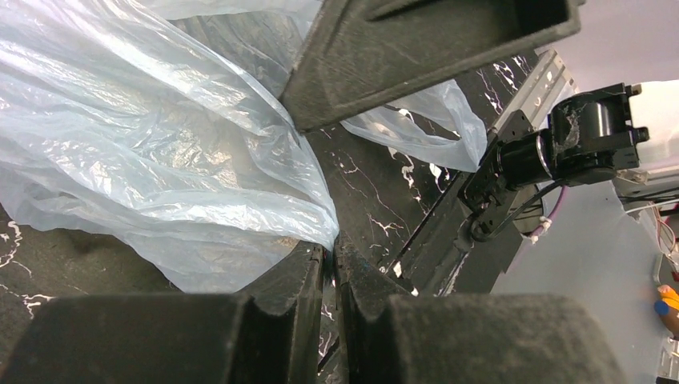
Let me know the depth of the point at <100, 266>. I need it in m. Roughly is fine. 0.22 m
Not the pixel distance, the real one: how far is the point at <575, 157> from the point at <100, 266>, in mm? 425 mm
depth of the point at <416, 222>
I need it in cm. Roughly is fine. 36 cm
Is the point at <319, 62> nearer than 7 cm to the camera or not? no
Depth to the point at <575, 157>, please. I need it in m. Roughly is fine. 0.35 m
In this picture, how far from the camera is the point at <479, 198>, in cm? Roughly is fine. 41 cm
